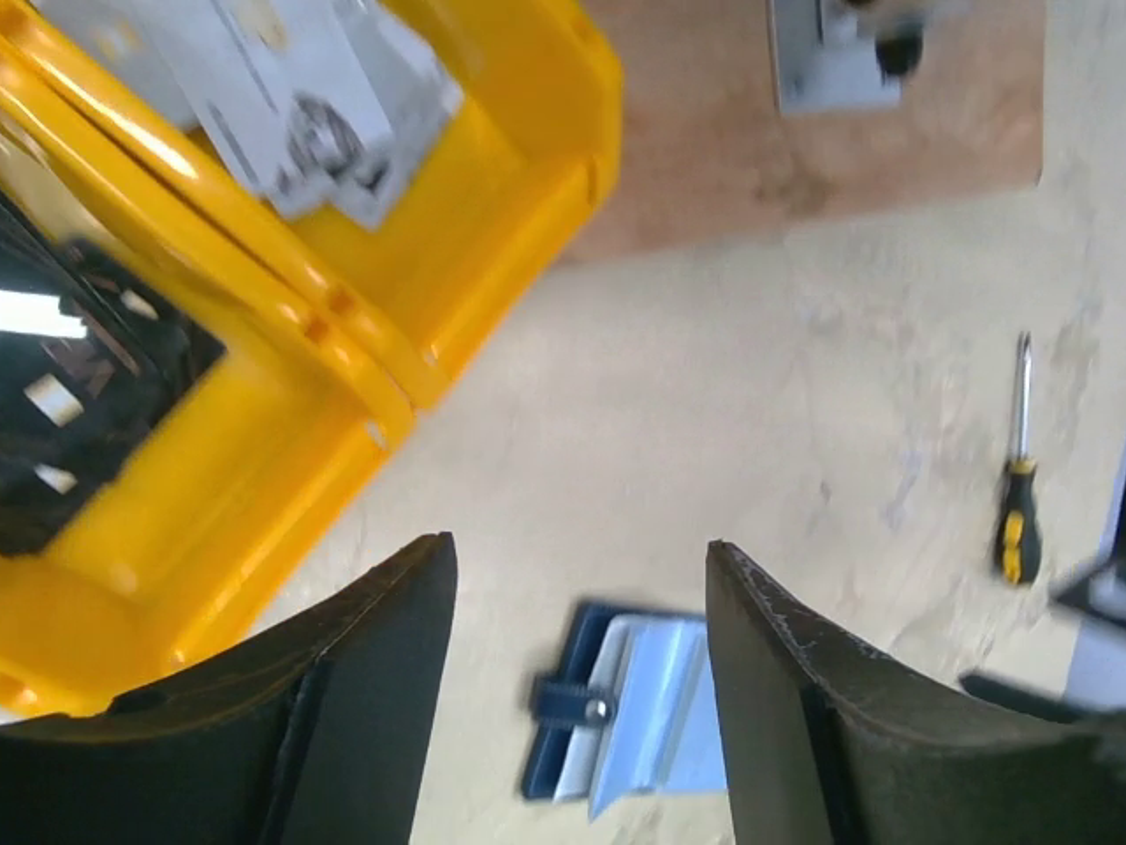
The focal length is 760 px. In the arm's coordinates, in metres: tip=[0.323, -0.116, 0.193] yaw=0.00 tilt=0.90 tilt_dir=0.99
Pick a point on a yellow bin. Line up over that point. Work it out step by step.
Yellow bin: pixel (423, 280)
Going straight down, the gripper lands at: (371, 457)
Offset right in the picture ≈ 0.027 m
Offset up in the picture ≈ 0.060 m
Picture right, in the arm's axes = (cos(yaw), sin(yaw)) = (cos(0.00), sin(0.00)) = (1.000, 0.000)
Picture up, in the arm's axes = (-sin(yaw), cos(yaw)) = (0.000, 1.000)
Move = offset right × picture right + offset up × picture up = 0.027 × (1.000, 0.000) + 0.060 × (0.000, 1.000) = (0.027, 0.060) m
New position = tip + move = (0.323, -0.116) + (0.027, 0.060) = (0.350, -0.056) m
Distance to move = √(0.027² + 0.060²) = 0.066 m
Lined up before moving (within 0.02 m)? 0.066 ≥ 0.02, so no
